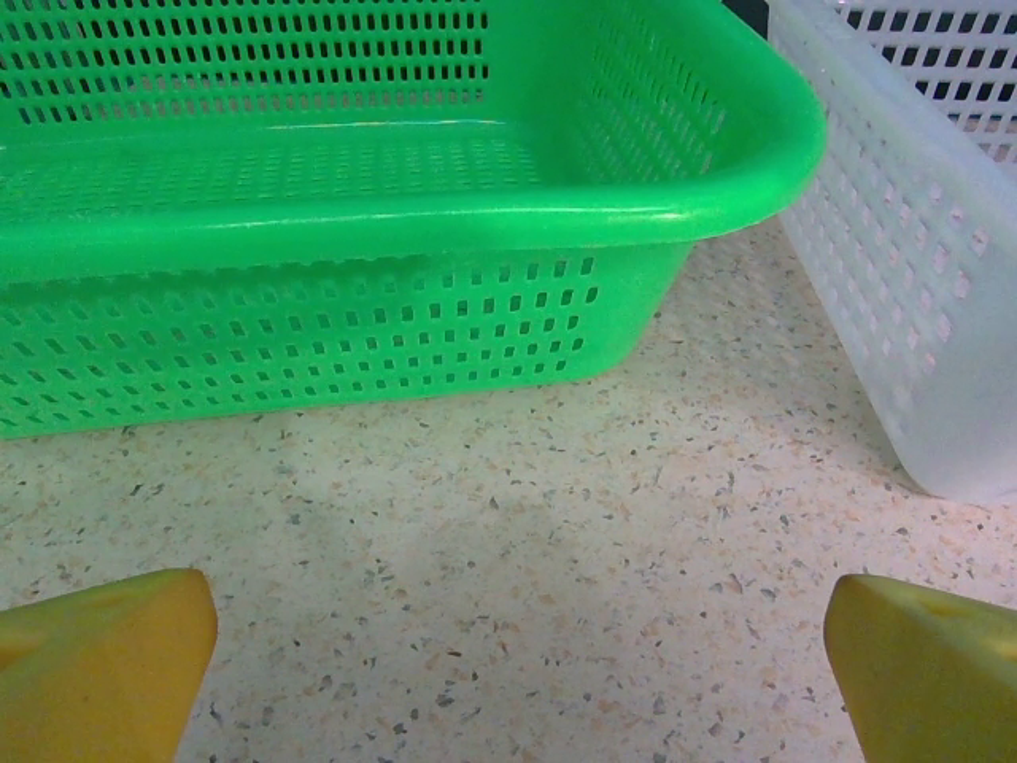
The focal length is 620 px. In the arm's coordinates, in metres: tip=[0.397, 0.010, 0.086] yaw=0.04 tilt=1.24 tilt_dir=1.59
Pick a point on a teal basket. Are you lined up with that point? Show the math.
Teal basket: at (274, 202)
Where the gripper would land, going straight down: (501, 742)
Offset right in the picture ≈ -0.049 m
Offset up in the picture ≈ 0.069 m
Picture right, in the arm's axes = (cos(yaw), sin(yaw)) = (cos(0.04), sin(0.04)) = (0.999, 0.040)
Picture up, in the arm's axes = (-sin(yaw), cos(yaw)) = (-0.040, 0.999)
Move = offset right × picture right + offset up × picture up = -0.049 × (0.999, 0.040) + 0.069 × (-0.040, 0.999) = (-0.052, 0.067) m
Target = tip + move = (0.397, 0.010) + (-0.052, 0.067) = (0.345, 0.077) m
Length of the move = √((-0.052)² + 0.067²) = 0.085 m
Lined up (within 0.02 m)? 0.085 ≥ 0.02, so no
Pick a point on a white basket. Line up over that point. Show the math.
White basket: at (901, 231)
Where the gripper would land, going straight down: (501, 742)
Offset right in the picture ≈ 0.105 m
Offset up in the picture ≈ 0.109 m
Picture right, in the arm's axes = (cos(yaw), sin(yaw)) = (cos(0.04), sin(0.04)) = (0.999, 0.040)
Picture up, in the arm's axes = (-sin(yaw), cos(yaw)) = (-0.040, 0.999)
Move = offset right × picture right + offset up × picture up = 0.105 × (0.999, 0.040) + 0.109 × (-0.040, 0.999) = (0.101, 0.113) m
Target = tip + move = (0.397, 0.010) + (0.101, 0.113) = (0.498, 0.123) m
Length of the move = √(0.101² + 0.113²) = 0.152 m
Lined up before moving (within 0.02 m)? 0.152 ≥ 0.02, so no
